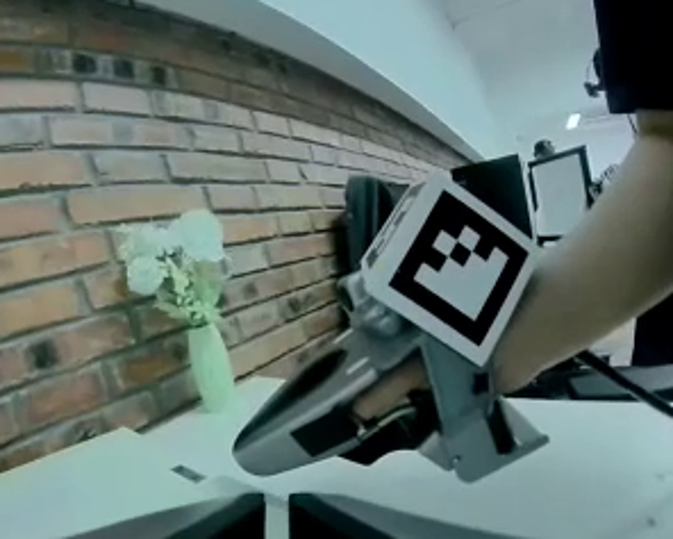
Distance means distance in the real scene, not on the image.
Pixel [251, 87] lies at a distance from pixel [223, 7] of about 18.7 cm.
Pixel [369, 137] lies at a distance from pixel [533, 410] of about 102.2 cm.
Pixel [185, 285] lies at a distance from pixel [544, 78] of about 425.0 cm.
The camera sees pixel [380, 358] at a depth of 16.2 cm.
The photo places pixel [533, 410] at a depth of 32.6 cm.
The range from the camera to pixel [251, 87] is 70.1 cm.
The camera is separated from pixel [223, 7] by 53.1 cm.
